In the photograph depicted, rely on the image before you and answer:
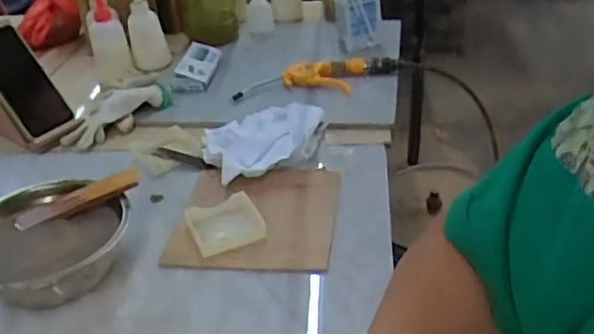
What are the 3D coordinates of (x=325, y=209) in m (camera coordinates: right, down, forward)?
(0.032, 0.048, 0.698)

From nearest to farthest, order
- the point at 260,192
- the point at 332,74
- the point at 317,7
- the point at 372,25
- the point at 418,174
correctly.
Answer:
the point at 260,192
the point at 332,74
the point at 372,25
the point at 317,7
the point at 418,174

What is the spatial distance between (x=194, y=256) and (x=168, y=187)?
0.524ft

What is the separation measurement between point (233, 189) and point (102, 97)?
35.7 centimetres

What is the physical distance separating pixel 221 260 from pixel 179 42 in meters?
0.700

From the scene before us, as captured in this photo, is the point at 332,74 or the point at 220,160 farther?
the point at 332,74

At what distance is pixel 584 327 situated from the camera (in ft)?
0.908

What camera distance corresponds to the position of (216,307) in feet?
1.950

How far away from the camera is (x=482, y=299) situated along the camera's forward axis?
0.345 metres

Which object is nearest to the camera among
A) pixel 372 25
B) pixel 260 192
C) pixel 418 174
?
pixel 260 192

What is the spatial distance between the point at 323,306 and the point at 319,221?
12.7cm

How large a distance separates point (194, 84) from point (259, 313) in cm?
52.6

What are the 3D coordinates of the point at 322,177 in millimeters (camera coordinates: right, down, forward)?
(32, 13, 753)

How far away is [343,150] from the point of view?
82.4cm

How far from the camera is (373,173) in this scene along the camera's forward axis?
789mm

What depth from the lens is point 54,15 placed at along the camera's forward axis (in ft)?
3.951

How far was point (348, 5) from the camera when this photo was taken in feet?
3.582

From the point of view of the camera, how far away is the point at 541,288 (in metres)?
0.293

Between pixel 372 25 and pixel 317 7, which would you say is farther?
pixel 317 7

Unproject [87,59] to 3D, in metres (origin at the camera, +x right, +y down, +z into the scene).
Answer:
(-0.401, -0.205, 1.167)

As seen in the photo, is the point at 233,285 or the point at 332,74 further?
the point at 332,74

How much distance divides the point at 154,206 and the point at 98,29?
0.489m

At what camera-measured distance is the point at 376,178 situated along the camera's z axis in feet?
2.547
